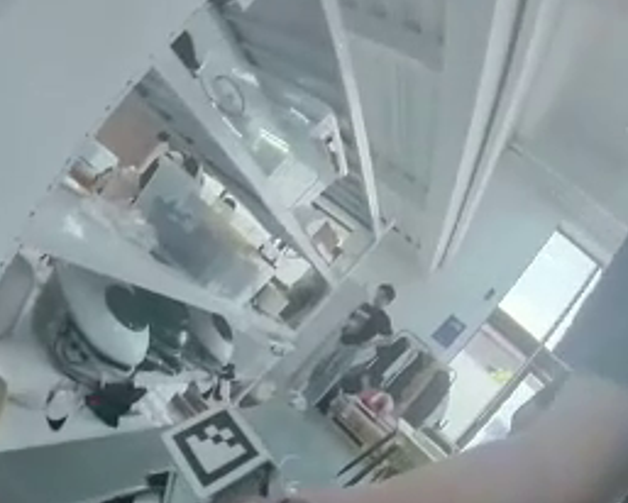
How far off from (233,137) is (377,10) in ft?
5.956

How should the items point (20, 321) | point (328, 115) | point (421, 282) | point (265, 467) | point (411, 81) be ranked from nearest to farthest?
point (265, 467), point (20, 321), point (328, 115), point (411, 81), point (421, 282)

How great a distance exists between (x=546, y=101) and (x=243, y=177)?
405.5cm

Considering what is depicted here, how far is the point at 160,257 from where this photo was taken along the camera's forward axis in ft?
3.923

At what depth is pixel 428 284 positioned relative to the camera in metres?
4.720

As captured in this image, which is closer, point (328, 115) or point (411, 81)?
point (328, 115)

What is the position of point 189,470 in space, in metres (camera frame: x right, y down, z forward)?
(-0.088, 0.155, 0.224)

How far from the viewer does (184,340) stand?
1.339 meters

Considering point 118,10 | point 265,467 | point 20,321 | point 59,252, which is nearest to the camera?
point 265,467

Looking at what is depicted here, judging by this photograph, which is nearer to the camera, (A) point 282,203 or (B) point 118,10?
(B) point 118,10

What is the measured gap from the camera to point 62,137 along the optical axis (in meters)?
0.490

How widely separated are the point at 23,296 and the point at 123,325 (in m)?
0.295

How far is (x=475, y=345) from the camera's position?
15.116ft

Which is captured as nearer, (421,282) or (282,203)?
(282,203)

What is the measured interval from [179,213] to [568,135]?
176.14 inches

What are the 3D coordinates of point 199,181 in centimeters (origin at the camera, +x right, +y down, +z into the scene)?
(-42.8, -27.3, 137.5)

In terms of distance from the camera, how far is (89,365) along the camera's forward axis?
0.901 metres

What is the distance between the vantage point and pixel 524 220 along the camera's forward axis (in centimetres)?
473.2

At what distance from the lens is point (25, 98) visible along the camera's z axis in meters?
0.412

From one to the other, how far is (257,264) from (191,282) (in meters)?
0.276

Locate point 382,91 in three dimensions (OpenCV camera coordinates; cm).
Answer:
(48.8, -113.7, 261.6)

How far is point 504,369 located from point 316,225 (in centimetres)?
424.2

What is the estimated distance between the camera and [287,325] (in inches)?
77.66
